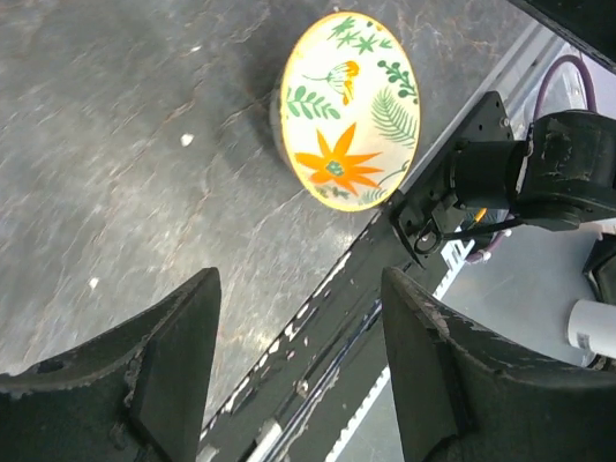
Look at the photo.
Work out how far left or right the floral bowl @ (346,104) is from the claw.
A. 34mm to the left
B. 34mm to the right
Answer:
B
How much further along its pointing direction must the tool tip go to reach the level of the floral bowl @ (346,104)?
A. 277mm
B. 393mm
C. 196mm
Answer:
C
